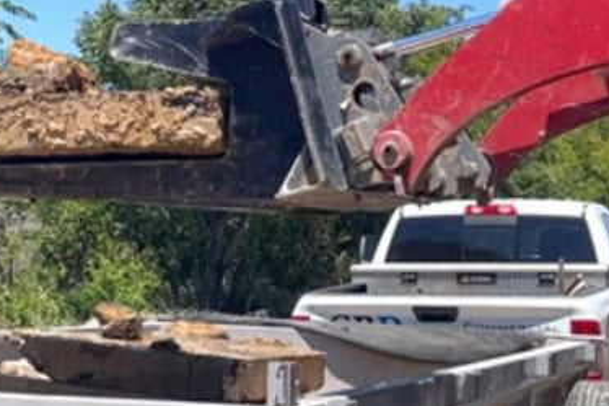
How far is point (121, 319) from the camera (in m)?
5.910
